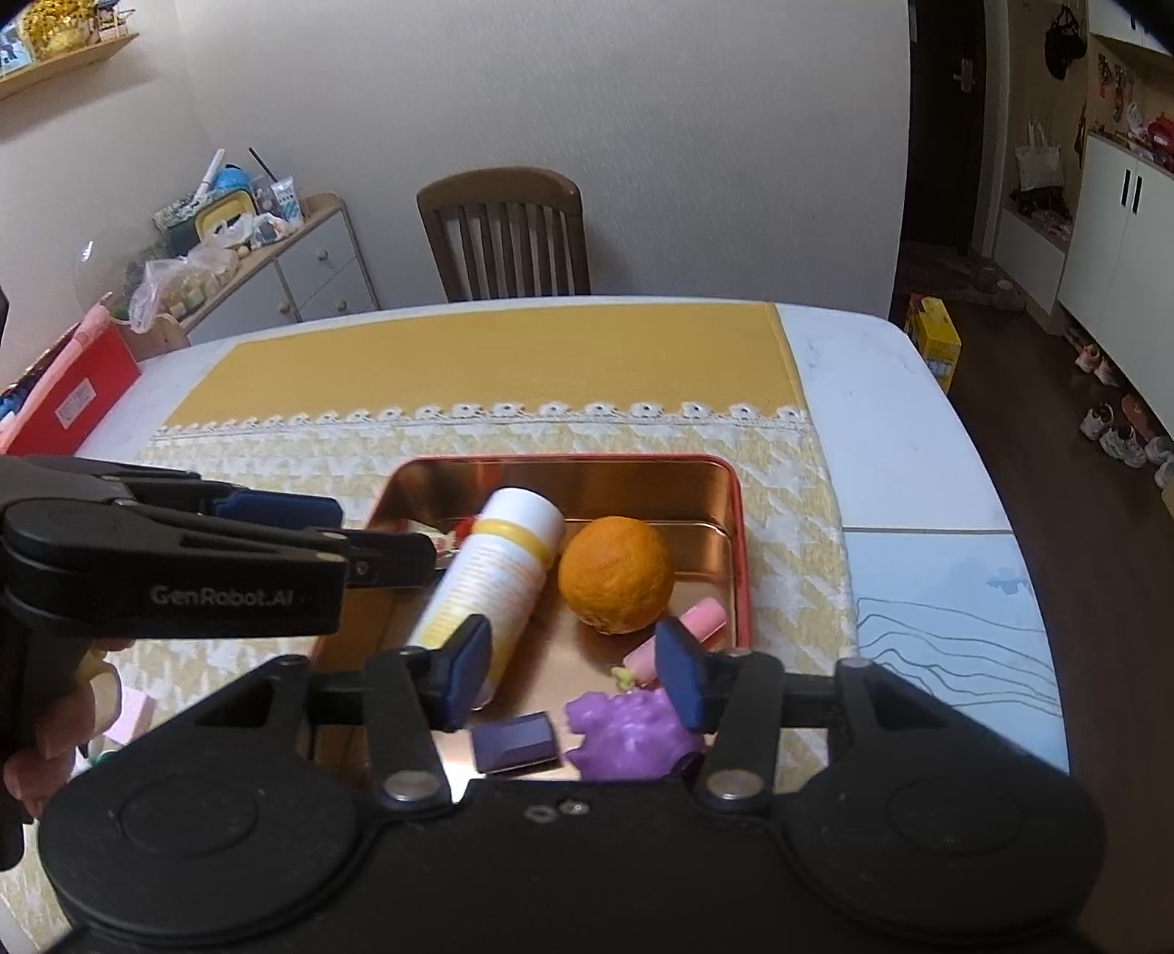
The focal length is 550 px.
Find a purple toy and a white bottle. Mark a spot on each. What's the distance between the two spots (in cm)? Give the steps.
Purple toy: at (632, 734), depth ≈ 18.4 cm
White bottle: at (492, 580), depth ≈ 24.6 cm
Gap in the image plane ≈ 7.5 cm
Depth gap = 24.6 − 18.4 = 6.2 cm
Straight-line distance = √(gap in the image plane² + depth gap²) = √(7.5² + 6.2²) = 9.7 cm
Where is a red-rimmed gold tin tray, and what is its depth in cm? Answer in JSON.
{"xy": [558, 461], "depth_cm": 28.1}
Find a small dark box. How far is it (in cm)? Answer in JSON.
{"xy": [512, 743], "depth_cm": 21.8}
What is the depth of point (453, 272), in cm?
119.9
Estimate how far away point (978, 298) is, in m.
1.809
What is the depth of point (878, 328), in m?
0.441
